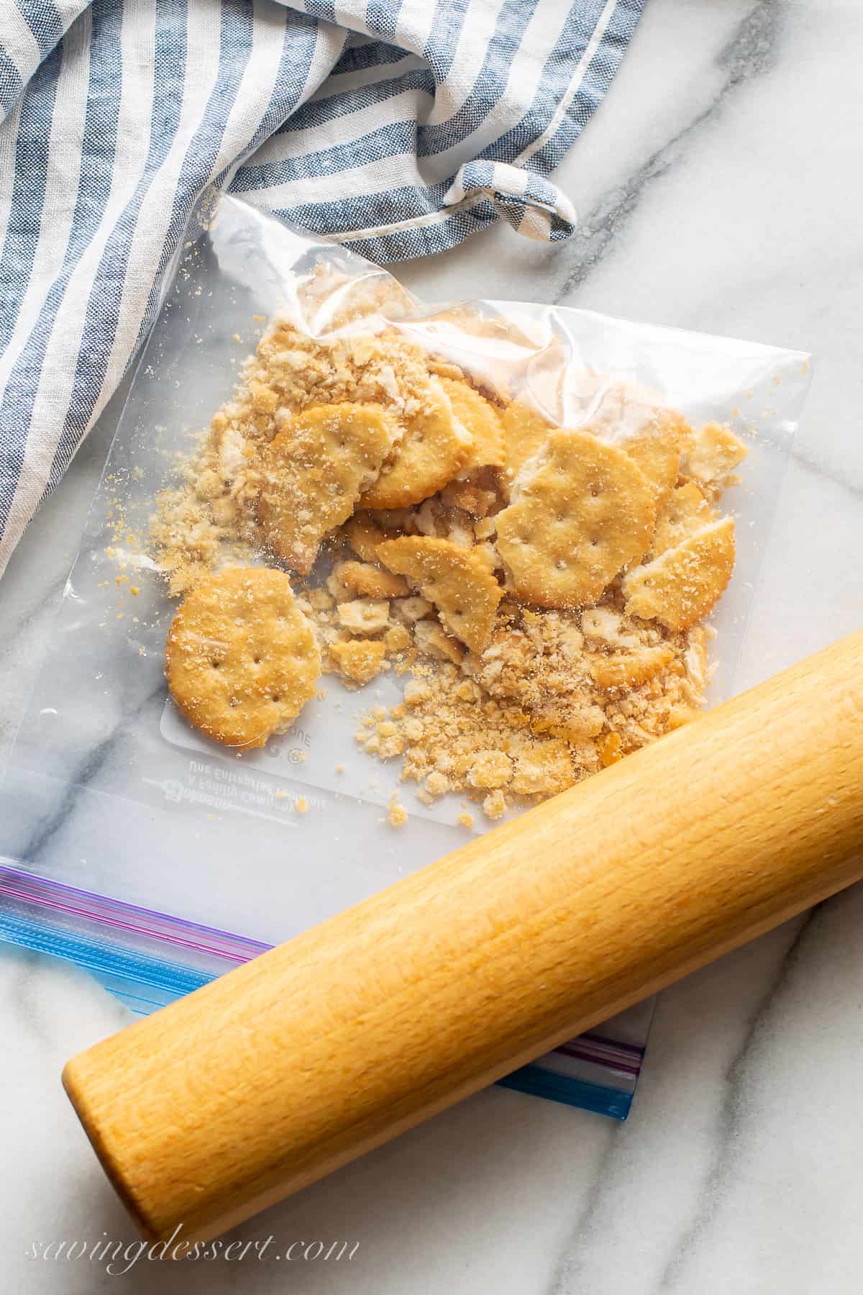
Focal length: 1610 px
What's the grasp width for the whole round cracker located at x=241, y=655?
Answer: 4.7 centimetres
